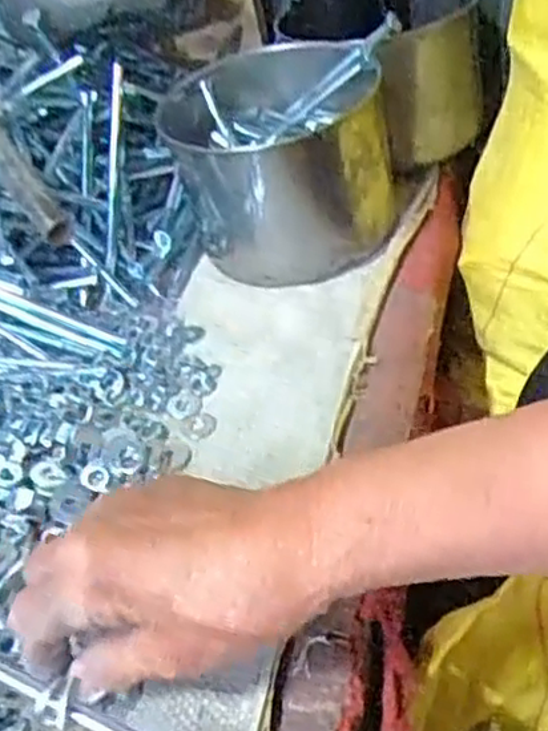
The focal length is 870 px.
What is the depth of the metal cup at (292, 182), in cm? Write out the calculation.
Edges: (281, 43), (281, 287)
Real size ~ 15.1 cm
Size in pixels = 287 - 43 = 244 px
Distance = focal length * real size / size in pixels = 870 * 15.1 / 244 = 53.8 cm
